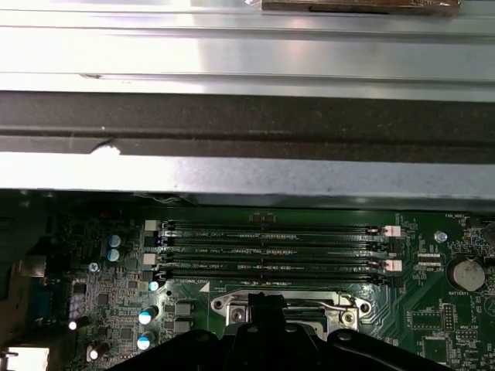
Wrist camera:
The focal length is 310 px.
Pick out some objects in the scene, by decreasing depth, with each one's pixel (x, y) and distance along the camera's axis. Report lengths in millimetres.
- black memory slot: [294, 235], 201 mm
- black memory slot: [178, 226], 200 mm
- black memory slot: [337, 242], 200 mm
- green motherboard: [422, 284], 199 mm
- black memory slot: [241, 267], 199 mm
- black memory slot: [346, 261], 198 mm
- black memory slot: [319, 278], 198 mm
- blue cylindrical capacitor: [114, 240], 193 mm
- blue cylindrical capacitor: [113, 255], 192 mm
- blue cylindrical capacitor: [147, 339], 189 mm
- blue cylindrical capacitor: [148, 314], 187 mm
- silver metal rail: [249, 182], 56 mm

